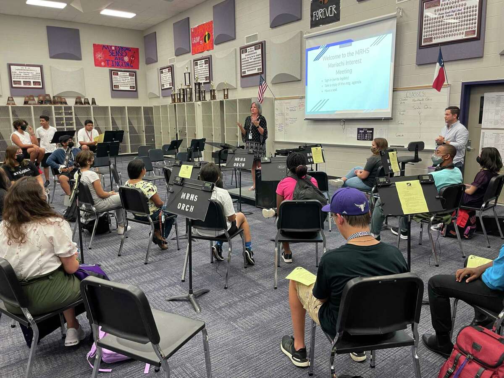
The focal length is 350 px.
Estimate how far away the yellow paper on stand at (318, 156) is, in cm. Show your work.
Edges: (316, 146), (319, 163)
Real size ≈ 25.5 cm
Apparent size = sqrt((319 - 316)^2 + (163 - 146)^2) = 17 px
Depth = focal length * real size / apparent size = 350 * 25.5 / 17 = 525.0 cm
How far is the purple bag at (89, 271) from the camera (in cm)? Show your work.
Edges: (73, 274), (105, 273)
Real size ≈ 20.7 cm
Apparent size = sqrt((105 - 73)^2 + (274 - 273)^2) = 32 px
Depth = focal length * real size / apparent size = 350 * 20.7 / 32 = 226.4 cm
